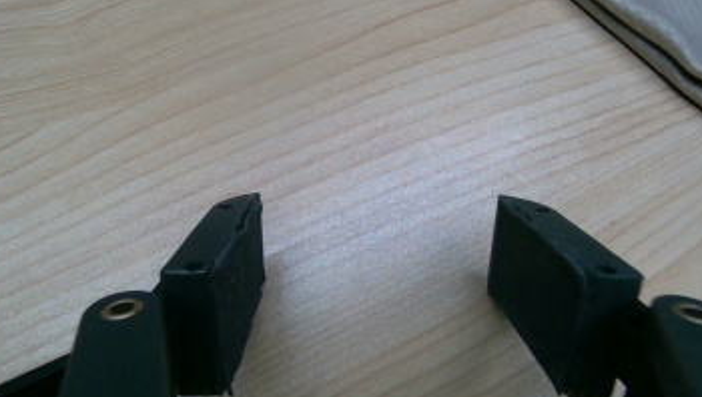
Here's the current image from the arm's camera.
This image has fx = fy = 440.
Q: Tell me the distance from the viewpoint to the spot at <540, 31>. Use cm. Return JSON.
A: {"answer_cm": 15.9}
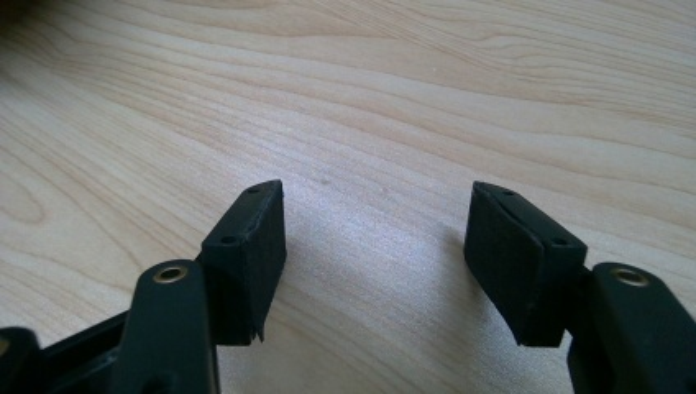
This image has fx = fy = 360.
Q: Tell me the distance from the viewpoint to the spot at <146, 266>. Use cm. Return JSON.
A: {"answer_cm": 10.4}
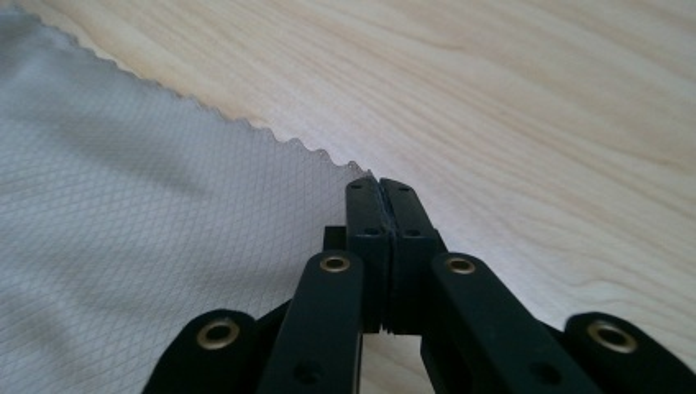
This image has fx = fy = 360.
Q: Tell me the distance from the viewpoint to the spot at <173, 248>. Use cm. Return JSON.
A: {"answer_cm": 11.4}
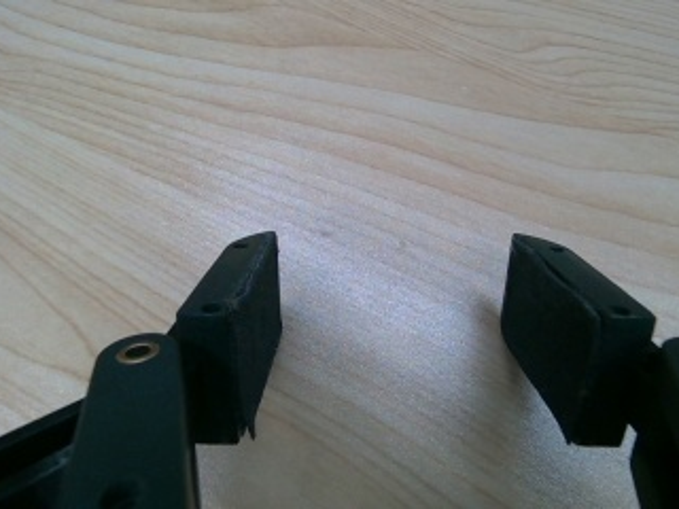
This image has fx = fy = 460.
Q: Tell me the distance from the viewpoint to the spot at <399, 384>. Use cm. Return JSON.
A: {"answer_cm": 10.0}
